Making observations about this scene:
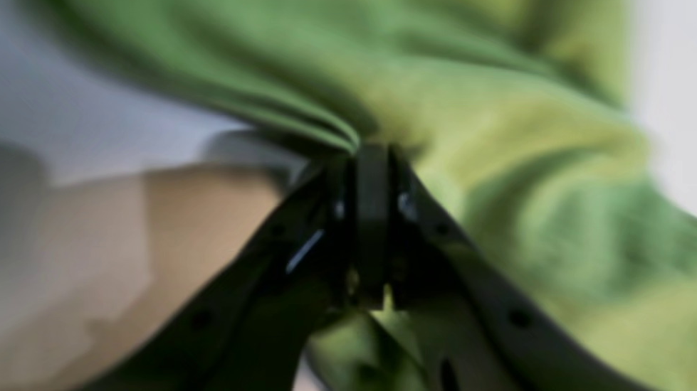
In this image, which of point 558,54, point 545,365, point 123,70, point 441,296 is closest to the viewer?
point 545,365

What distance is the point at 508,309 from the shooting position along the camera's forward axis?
6.4cm

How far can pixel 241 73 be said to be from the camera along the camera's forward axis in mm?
120

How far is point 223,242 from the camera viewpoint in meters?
0.132

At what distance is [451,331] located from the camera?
0.240 feet

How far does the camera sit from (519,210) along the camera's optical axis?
0.171m

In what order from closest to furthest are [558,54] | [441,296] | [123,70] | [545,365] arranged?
1. [545,365]
2. [441,296]
3. [123,70]
4. [558,54]

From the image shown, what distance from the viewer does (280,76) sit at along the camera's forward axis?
0.123 metres

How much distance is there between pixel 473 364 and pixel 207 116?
0.332ft

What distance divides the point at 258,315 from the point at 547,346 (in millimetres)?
48

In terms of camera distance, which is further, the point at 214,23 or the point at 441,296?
the point at 214,23

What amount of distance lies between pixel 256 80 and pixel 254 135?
1.8 cm

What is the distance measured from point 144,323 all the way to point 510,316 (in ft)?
0.374

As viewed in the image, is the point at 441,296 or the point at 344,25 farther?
the point at 344,25

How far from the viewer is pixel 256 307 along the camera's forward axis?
0.070 metres

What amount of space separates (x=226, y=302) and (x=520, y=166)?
14.3cm

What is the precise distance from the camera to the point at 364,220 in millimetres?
95

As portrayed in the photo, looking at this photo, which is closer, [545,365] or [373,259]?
[545,365]

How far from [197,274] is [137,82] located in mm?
62

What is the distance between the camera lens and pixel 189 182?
4.87 inches

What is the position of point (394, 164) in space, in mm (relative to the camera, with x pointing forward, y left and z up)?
(107, -13, 9)

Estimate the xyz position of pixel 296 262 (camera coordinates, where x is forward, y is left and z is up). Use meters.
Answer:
(0.081, 0.011, -0.014)

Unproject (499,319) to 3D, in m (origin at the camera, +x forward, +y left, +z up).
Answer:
(0.062, -0.025, -0.020)
